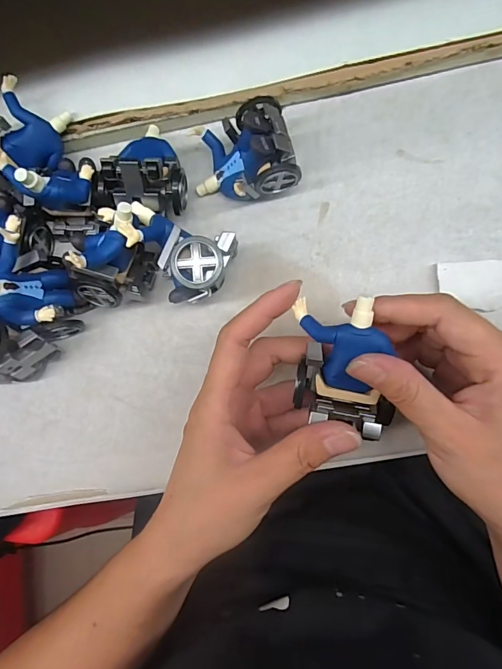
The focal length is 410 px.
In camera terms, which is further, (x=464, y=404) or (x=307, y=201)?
(x=307, y=201)

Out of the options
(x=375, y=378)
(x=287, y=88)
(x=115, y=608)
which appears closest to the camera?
(x=375, y=378)

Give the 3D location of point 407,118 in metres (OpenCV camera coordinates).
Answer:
(0.098, -0.135, 0.258)

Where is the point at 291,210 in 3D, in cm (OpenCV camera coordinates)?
(2.6, -7.8, 26.1)

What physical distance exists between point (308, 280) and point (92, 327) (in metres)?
0.143

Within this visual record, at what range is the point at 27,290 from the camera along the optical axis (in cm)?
23.5

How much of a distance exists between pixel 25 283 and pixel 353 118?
22.3 centimetres

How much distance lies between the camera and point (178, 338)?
26.3 cm

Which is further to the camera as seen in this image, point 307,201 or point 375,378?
point 307,201

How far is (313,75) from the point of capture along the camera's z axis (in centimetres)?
24.9

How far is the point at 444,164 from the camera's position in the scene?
0.831 feet

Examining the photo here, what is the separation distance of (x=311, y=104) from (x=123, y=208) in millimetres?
146

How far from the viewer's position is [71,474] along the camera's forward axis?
0.855ft

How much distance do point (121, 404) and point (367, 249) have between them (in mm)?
182

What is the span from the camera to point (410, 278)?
0.248 meters

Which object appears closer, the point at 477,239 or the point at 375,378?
the point at 375,378

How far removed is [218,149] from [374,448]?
202 mm

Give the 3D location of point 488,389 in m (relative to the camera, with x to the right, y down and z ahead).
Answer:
(0.098, 0.023, 0.170)

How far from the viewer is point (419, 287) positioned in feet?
0.811

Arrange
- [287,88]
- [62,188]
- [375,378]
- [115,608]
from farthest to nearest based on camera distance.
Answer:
[287,88]
[62,188]
[115,608]
[375,378]

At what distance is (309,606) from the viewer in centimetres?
21.1

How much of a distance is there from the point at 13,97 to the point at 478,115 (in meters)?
0.283

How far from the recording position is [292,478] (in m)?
0.180
